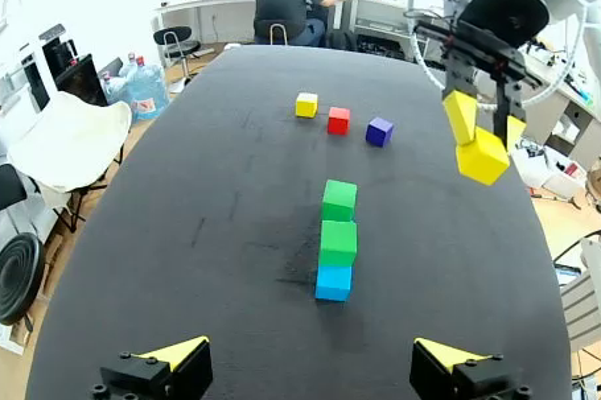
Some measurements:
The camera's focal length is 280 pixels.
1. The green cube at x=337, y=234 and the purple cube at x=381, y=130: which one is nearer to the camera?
green cube
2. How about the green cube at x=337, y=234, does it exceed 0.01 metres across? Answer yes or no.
Yes
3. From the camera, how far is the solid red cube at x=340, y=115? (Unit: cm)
38.6
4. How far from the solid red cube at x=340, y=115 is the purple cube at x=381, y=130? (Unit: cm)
6.5
